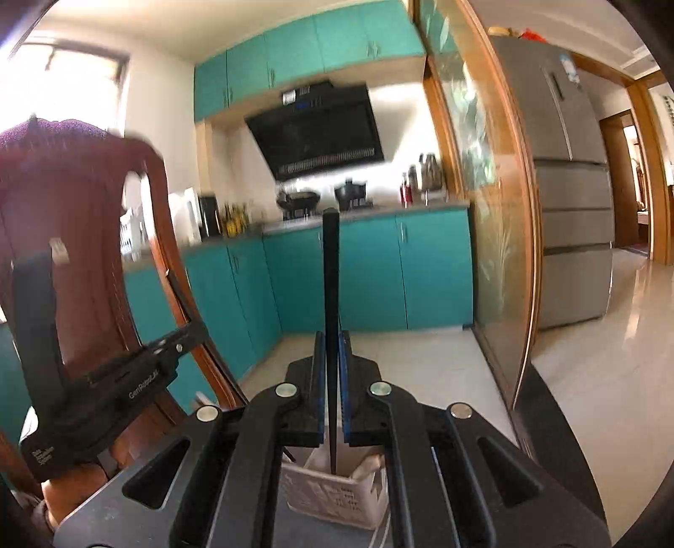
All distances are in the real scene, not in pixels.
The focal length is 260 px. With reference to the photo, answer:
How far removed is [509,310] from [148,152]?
116.5 centimetres

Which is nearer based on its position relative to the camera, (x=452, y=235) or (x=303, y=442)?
(x=303, y=442)

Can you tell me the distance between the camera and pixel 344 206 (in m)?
1.667

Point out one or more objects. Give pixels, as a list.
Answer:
- wooden chair (80, 235)

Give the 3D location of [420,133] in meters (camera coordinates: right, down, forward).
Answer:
(0.654, -1.051, 1.668)

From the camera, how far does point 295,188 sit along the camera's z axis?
196.8 cm

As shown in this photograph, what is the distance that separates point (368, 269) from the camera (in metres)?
1.483

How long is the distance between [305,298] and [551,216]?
5.063 ft

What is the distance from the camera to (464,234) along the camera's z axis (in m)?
1.295

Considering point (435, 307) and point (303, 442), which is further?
point (435, 307)

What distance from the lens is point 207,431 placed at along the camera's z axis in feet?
0.202

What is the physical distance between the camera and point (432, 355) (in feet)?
4.171

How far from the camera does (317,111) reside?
4.959 ft

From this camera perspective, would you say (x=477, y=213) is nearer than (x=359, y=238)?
Yes

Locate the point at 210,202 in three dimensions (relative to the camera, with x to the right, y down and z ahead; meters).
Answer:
(-0.734, -0.426, 1.403)

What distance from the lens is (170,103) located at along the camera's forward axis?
1364 mm

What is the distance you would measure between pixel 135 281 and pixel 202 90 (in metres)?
1.766

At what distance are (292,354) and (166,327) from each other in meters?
0.821
